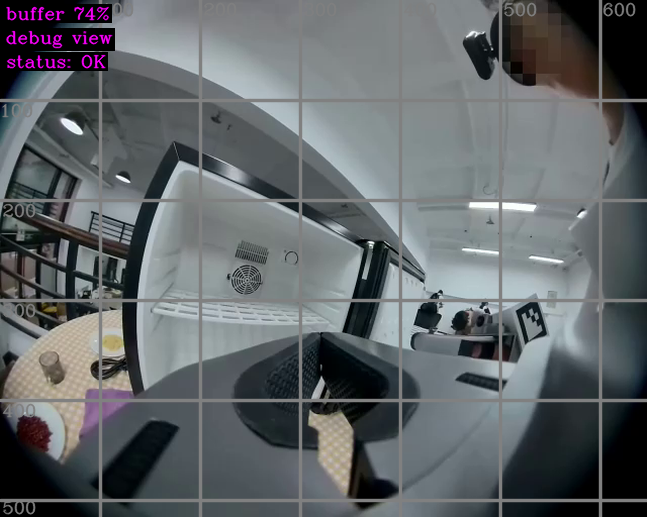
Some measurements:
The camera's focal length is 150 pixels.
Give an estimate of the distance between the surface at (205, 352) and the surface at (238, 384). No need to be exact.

~401mm

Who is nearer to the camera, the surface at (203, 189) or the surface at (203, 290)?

the surface at (203, 189)

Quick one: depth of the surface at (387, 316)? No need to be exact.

~347mm

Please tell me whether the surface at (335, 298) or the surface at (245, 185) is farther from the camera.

the surface at (335, 298)

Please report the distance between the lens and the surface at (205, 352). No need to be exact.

~288mm

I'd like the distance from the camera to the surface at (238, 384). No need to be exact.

~45mm

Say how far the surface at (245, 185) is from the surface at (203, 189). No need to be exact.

~51mm

